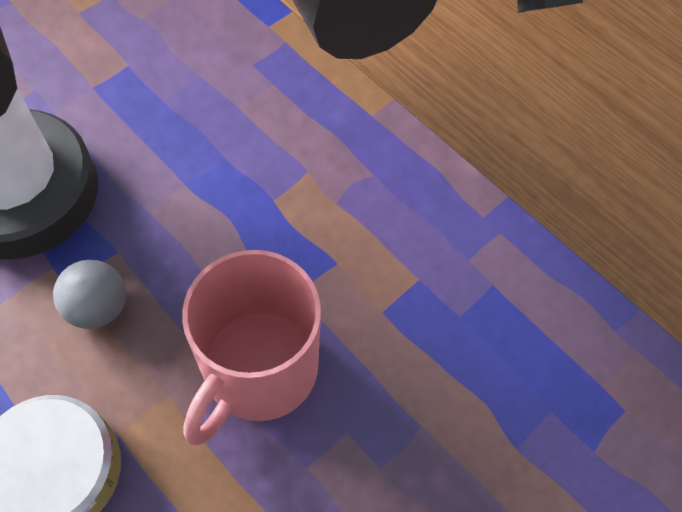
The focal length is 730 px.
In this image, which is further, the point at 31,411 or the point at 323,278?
the point at 323,278

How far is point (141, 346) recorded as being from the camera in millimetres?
528

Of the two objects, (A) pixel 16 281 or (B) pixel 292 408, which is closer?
(B) pixel 292 408

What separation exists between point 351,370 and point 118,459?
0.554 ft

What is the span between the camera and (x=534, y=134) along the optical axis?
4.696 ft

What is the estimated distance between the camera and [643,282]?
1.295m

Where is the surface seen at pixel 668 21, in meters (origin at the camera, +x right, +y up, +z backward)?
(0.710, 0.507, -1.582)

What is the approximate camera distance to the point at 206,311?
48.4 cm

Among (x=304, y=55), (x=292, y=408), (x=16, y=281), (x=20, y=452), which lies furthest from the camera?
(x=304, y=55)

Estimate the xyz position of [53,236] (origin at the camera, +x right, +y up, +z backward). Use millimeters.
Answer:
(-215, 14, -546)

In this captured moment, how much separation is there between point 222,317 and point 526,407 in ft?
0.737

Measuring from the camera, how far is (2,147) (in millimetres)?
483

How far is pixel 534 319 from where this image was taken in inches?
21.67

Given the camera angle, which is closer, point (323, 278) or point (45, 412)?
point (45, 412)

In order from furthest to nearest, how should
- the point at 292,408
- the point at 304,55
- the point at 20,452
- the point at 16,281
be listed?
the point at 304,55 > the point at 16,281 > the point at 292,408 > the point at 20,452

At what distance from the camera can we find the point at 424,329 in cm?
54.3

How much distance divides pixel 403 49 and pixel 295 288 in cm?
114.3

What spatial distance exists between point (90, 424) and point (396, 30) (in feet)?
1.068

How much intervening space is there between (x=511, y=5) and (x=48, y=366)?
4.466 ft

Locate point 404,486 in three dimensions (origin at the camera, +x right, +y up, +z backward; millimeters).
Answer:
(43, -155, -492)

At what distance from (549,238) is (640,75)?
3.587ft

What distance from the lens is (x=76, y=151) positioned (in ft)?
1.834

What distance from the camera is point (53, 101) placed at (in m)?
0.622
